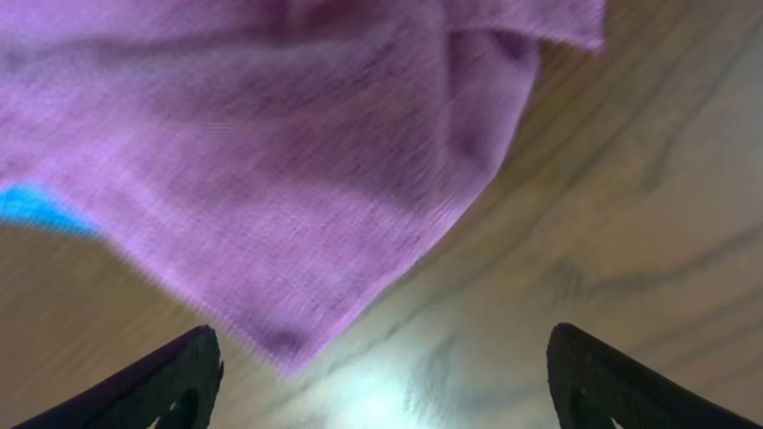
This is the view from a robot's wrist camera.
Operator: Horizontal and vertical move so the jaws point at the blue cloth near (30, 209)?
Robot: left by 15.0 centimeters, up by 0.4 centimeters
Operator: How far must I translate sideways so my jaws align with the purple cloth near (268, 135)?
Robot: left by 4.0 centimeters
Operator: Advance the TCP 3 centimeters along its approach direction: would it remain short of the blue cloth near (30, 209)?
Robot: yes
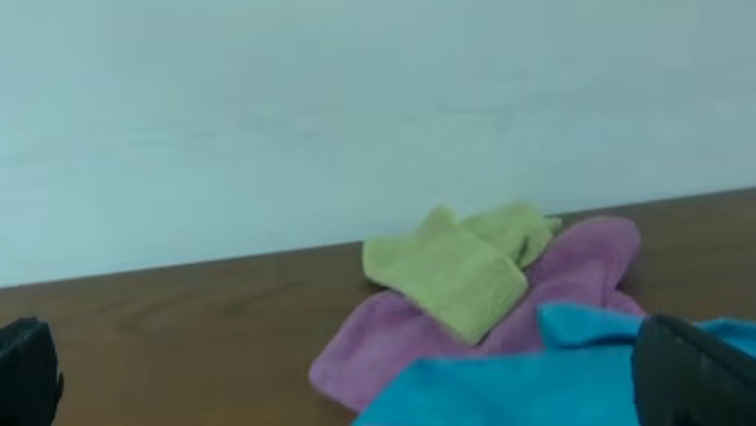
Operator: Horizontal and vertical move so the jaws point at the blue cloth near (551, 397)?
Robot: right by 13.3 centimeters, down by 22.6 centimeters
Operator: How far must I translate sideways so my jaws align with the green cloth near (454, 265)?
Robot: right by 9.8 centimeters
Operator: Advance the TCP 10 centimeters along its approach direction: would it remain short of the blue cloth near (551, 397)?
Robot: yes
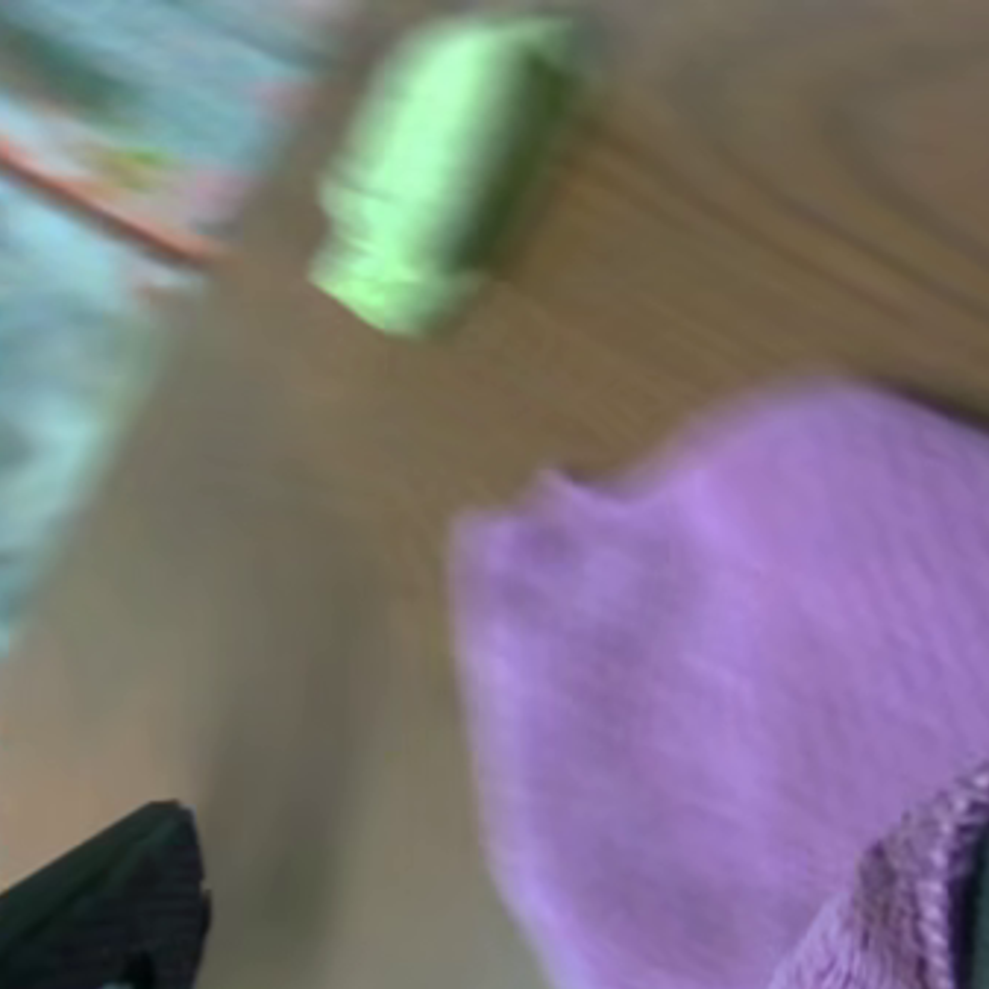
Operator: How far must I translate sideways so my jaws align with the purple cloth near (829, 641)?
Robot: right by 6.6 centimeters
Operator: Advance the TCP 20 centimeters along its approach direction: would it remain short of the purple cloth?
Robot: no
